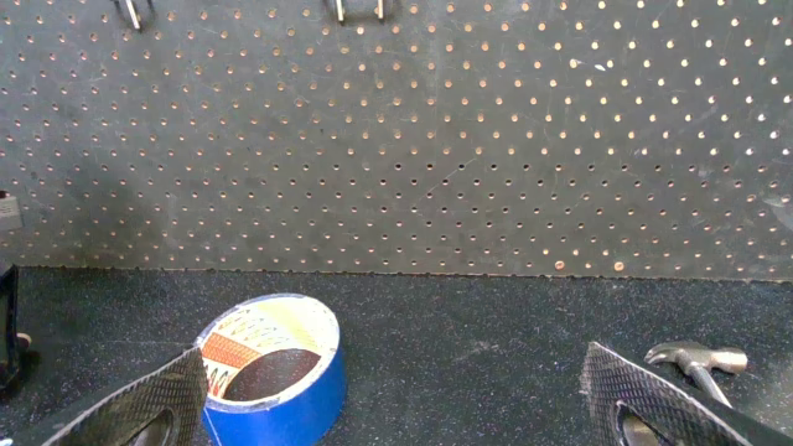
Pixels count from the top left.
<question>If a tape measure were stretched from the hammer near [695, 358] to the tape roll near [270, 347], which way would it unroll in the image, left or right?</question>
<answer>left</answer>
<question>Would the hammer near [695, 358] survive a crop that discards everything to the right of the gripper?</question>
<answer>no</answer>
